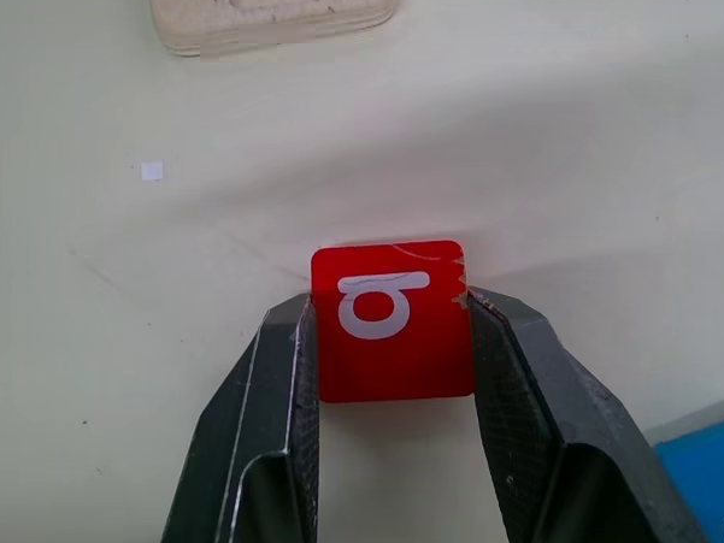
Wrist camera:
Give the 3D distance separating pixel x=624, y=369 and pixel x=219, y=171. 10.0 centimeters
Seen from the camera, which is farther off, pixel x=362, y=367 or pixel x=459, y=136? pixel x=459, y=136
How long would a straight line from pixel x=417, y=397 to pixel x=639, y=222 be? 6.6 centimeters
